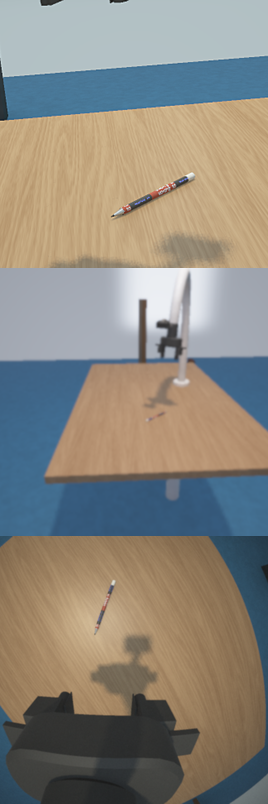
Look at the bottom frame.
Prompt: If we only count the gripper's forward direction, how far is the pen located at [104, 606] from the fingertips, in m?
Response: 0.22

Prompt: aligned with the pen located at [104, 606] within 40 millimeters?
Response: no

